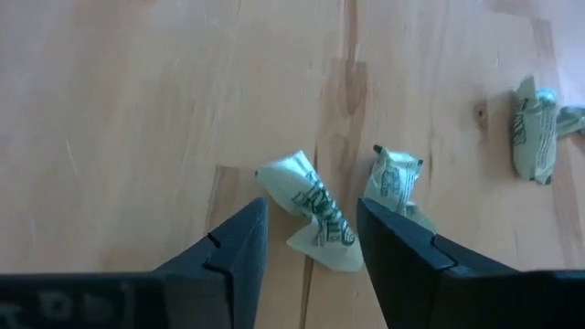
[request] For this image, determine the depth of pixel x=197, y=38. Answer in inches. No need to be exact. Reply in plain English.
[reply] The estimated depth of pixel x=197, y=38 from the camera is 6 in.
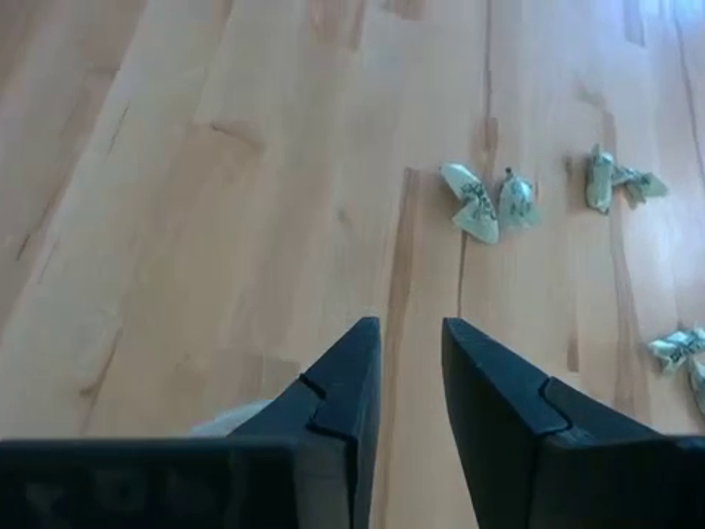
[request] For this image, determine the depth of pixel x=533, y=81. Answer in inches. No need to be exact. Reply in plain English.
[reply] The estimated depth of pixel x=533, y=81 from the camera is 15 in.
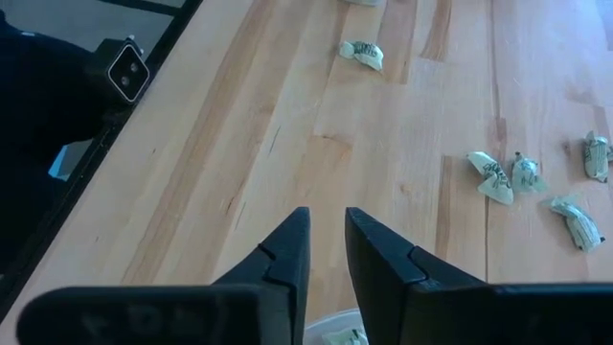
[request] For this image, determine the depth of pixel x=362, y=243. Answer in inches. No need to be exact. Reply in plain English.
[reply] The estimated depth of pixel x=362, y=243 from the camera is 3 in.
